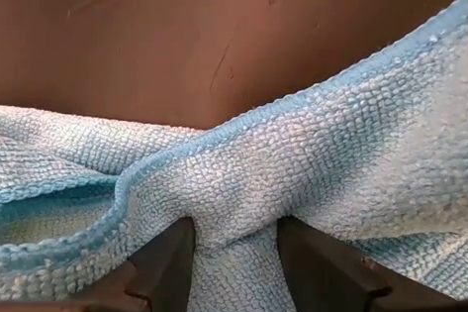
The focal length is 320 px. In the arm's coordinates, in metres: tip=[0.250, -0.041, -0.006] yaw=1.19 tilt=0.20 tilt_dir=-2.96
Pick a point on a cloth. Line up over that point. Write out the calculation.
Cloth: pixel (34, 192)
Spot straight below the gripper: (234, 237)
Offset right in the picture ≈ -0.059 m
Offset up in the picture ≈ 0.018 m
Picture right, in the arm's axes = (cos(yaw), sin(yaw)) = (cos(1.19), sin(1.19)) = (0.372, 0.928)
Picture up, in the arm's axes = (-sin(yaw), cos(yaw)) = (-0.928, 0.372)
Move = offset right × picture right + offset up × picture up = -0.059 × (0.372, 0.928) + 0.018 × (-0.928, 0.372) = (-0.039, -0.048) m
Target = tip + move = (0.250, -0.041) + (-0.039, -0.048) = (0.211, -0.089) m
Length of the move = √((-0.039)² + (-0.048)²) = 0.062 m
Lined up already (within 0.02 m)? 0.062 ≥ 0.02, so no
